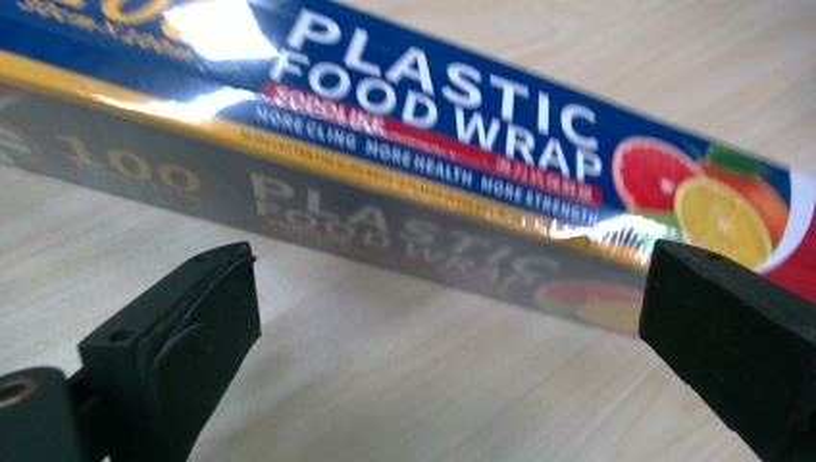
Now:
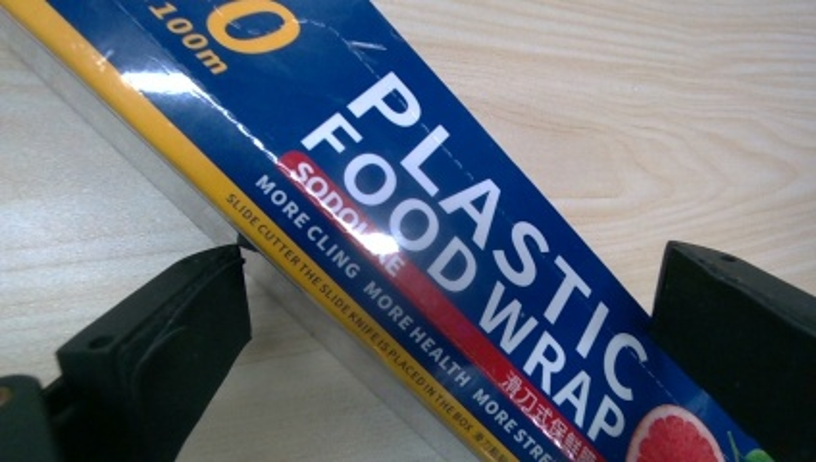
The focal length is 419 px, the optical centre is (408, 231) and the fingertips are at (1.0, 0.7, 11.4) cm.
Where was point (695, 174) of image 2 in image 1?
[611, 2]
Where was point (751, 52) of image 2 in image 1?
out of view
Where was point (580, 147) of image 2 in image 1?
[508, 11]
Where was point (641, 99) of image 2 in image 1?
out of view
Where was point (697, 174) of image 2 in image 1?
[612, 2]
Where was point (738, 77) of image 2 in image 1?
out of view
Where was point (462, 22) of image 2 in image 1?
out of view
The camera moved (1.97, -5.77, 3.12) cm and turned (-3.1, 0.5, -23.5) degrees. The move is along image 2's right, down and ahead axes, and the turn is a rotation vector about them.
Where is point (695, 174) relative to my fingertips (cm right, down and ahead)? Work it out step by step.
Match in image 1: (611, 2)
Lens distortion: small
Without the rotation = (611, 2) rotated by (3.1, -0.5, 23.5) degrees = (692, 76)
Parallax in y = 76 - 174 = -98 px
Pixels from centre = 76 - 231 = -155 px
Depth = (focal length × move down - pixels from centre × move ahead) / parallax = (419 × (-5.77) - (-155) × 3.12) / (-98) = (-2417.63 - (-483.6)) / (-98) = -1934.03 / (-98) = 19.7 cm
Right of the camera = (x - centre x) × depth / focal length = (695 - 408) × 19.7 / 419 = 13.5 cm
Down from the camera = (y - centre y) × depth / focal length = (174 - 231) × 19.7 / 419 = -2.7 cm
Offset = (right, down, depth) - fingertips = (13.5, -2.7, 19.7) - (1.0, 0.7, 11.4) = (12.5, -3.4, 8.3) cm
Is that point where the fingertips would close? no
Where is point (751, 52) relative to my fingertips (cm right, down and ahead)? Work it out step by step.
Match in image 1: out of view, so can't triangulate
Depth by eye ≈ 22.6 cm
Right of the camera ≈ 18.7 cm
Down from the camera ≈ -9.7 cm
Offset = (right, down, depth) - fingertips = (18.7, -9.7, 22.6) - (1.0, 0.7, 11.4) = (17.7, -10.4, 11.2) cm
Is that point where the fingertips would close? no
